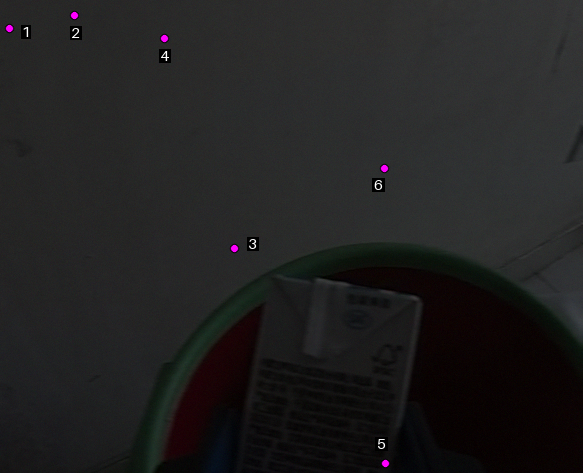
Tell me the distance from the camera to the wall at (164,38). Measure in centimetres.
28.3
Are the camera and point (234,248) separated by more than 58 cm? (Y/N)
N.
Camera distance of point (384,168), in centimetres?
48.2
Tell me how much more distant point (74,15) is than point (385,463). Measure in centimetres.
14.3
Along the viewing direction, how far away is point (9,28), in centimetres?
22.3
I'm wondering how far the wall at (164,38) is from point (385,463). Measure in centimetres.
27.6
